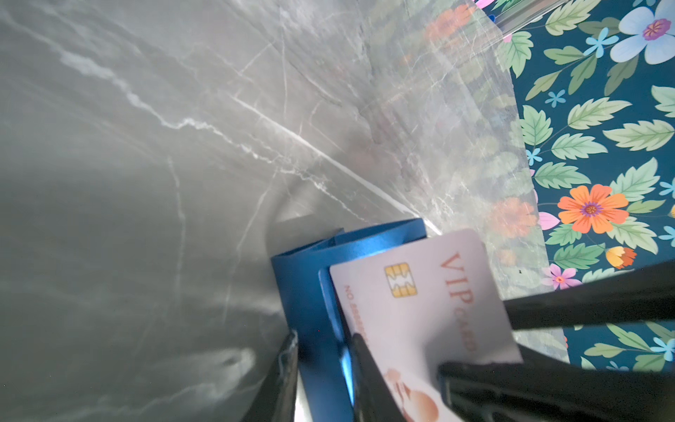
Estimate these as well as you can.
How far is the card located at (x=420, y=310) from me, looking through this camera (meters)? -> 0.075 meters
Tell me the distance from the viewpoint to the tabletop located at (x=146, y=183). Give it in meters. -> 0.071 meters
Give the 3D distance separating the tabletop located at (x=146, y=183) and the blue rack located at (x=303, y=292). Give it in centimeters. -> 6.0 centimeters
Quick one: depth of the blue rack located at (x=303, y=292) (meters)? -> 0.085 meters
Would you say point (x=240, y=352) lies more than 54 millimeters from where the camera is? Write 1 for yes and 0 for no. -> 1
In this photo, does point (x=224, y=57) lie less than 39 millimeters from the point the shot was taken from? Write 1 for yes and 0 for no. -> 0
